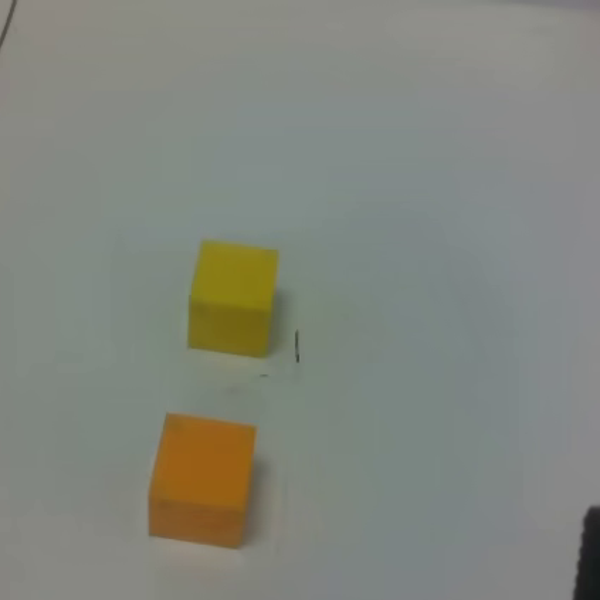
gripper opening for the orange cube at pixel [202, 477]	0.041 metres
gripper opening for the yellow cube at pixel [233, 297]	0.041 metres
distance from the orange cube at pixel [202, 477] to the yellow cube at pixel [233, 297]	0.100 metres
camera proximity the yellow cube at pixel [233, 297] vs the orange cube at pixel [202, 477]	the orange cube
